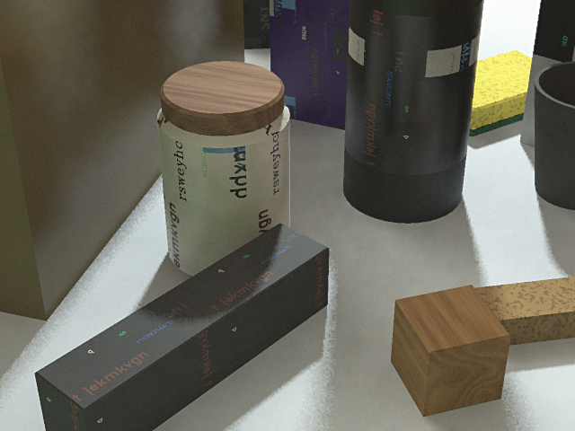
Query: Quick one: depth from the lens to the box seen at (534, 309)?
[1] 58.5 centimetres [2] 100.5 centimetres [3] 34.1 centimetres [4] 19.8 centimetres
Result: 1
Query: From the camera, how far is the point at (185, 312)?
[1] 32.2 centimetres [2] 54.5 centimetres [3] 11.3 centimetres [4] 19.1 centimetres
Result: 2
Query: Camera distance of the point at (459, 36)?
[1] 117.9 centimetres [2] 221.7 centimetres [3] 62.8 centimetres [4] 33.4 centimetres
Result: 3
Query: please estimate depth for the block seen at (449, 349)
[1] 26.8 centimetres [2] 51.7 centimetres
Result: 2
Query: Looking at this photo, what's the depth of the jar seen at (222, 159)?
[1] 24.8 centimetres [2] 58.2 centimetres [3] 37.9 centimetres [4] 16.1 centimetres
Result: 2
